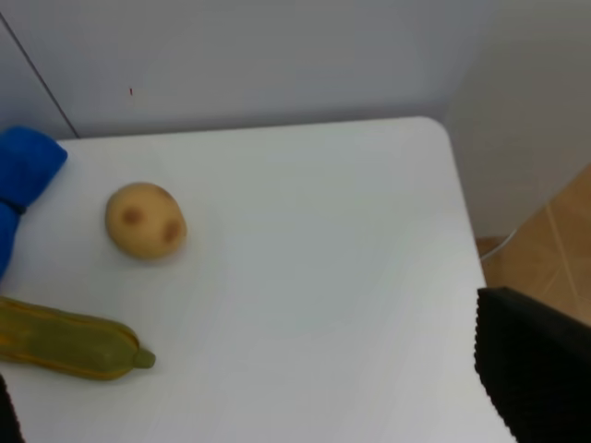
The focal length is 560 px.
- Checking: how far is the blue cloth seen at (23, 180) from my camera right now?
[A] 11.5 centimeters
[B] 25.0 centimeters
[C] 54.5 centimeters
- C
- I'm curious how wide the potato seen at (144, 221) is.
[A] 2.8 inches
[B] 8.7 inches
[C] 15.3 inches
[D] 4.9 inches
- A
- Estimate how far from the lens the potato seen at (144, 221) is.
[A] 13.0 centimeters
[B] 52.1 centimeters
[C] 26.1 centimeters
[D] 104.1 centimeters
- B
